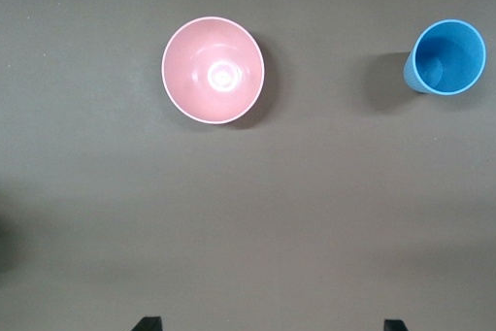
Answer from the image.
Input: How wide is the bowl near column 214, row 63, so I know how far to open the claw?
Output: about 13.4 centimetres
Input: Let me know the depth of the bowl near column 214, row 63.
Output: about 52.7 centimetres
